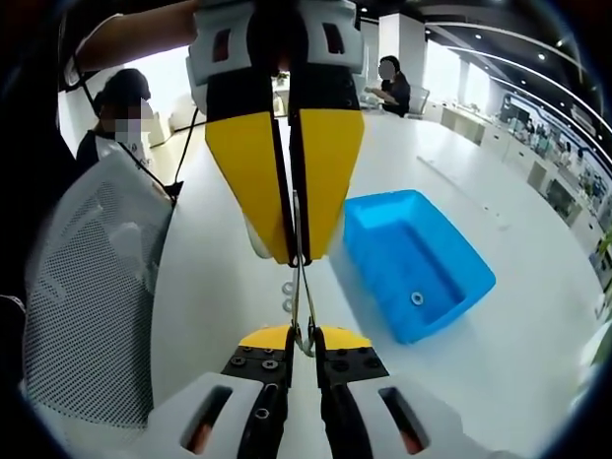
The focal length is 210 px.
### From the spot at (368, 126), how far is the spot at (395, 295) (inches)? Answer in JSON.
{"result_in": 26.7}

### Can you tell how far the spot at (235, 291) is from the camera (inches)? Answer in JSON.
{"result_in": 8.2}

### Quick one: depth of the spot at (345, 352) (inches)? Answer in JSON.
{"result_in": 3.0}

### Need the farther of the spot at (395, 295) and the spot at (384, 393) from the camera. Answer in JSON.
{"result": "spot at (395, 295)"}

